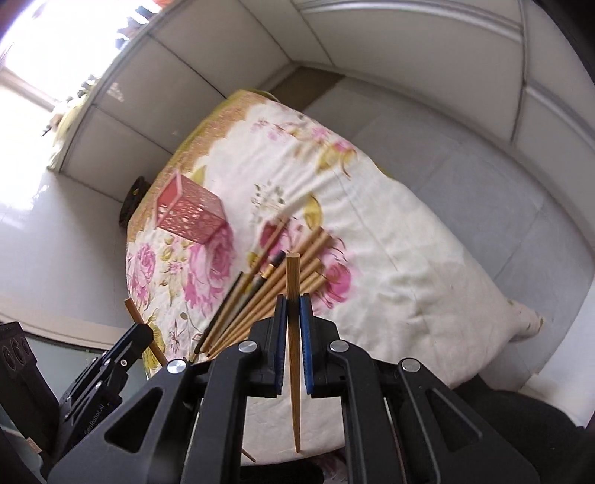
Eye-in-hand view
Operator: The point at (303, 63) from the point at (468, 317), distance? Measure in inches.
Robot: 50.7 inches
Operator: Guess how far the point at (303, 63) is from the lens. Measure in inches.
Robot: 36.5 inches
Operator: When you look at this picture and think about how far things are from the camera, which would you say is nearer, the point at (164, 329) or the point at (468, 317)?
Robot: The point at (468, 317)
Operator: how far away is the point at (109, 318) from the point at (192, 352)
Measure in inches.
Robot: 21.7 inches
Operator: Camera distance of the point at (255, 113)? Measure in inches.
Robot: 17.4 inches
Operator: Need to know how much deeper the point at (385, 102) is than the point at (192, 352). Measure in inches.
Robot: 13.1 inches
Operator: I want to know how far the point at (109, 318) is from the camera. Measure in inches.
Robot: 22.9 inches
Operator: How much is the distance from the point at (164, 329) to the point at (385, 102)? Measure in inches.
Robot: 36.9 inches
